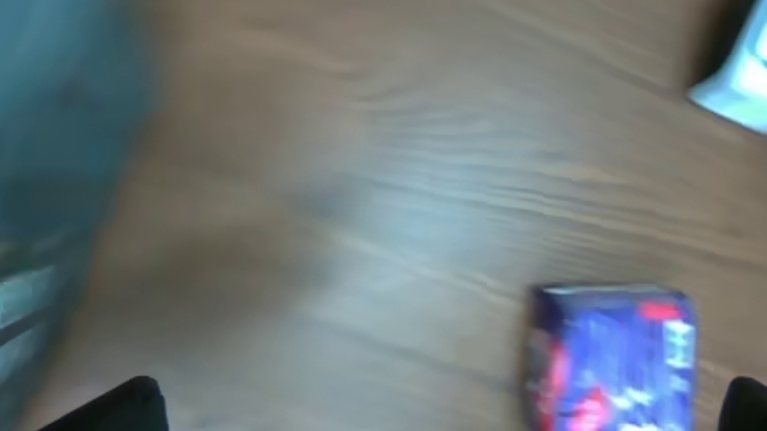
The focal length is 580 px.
(1) Report the depth value at the blue-purple packet.
Solution: ~42.7 centimetres
(2) Where is the blue-purple packet left-right relative to the gripper fingers, and how far?
Solution: Right: 13.4 centimetres
